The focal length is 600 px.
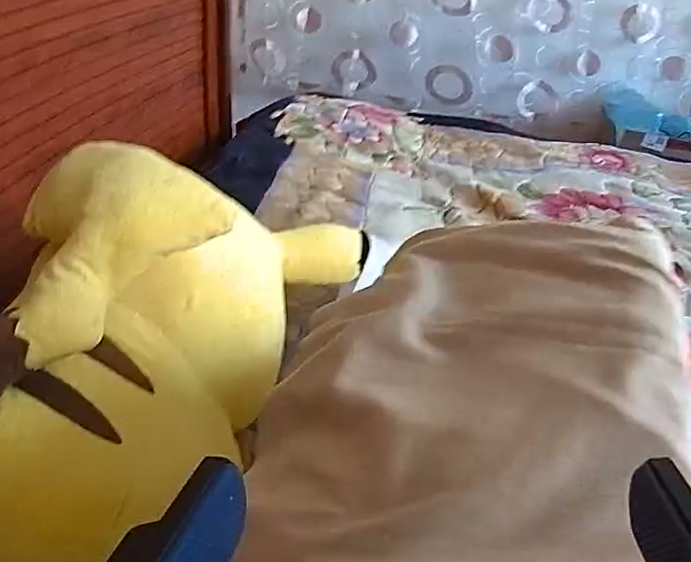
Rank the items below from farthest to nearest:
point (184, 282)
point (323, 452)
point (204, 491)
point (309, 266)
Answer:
point (309, 266), point (184, 282), point (323, 452), point (204, 491)

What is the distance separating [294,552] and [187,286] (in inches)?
11.23

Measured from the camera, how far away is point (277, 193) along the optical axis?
2.935 feet

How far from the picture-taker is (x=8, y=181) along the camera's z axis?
61.4cm

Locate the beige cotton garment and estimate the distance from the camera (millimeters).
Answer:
[491, 430], 201 millimeters

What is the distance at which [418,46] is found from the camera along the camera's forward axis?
187.0 centimetres

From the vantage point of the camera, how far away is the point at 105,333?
381mm

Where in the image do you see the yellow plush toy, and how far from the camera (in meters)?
[112,371], 0.371 meters

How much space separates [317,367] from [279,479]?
55 millimetres

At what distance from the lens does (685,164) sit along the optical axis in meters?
1.221

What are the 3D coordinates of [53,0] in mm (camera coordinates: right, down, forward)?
(-369, -343, 620)

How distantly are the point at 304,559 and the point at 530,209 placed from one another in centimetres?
92.6

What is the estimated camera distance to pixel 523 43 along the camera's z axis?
70.28 inches

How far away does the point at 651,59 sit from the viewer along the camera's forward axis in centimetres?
170.8

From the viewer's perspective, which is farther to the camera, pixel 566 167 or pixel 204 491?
pixel 566 167

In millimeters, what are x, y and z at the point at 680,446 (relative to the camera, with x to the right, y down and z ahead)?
(117, 58, 182)

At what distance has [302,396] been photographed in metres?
0.240

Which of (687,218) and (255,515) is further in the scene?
(687,218)

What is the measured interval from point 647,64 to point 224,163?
149.5 cm
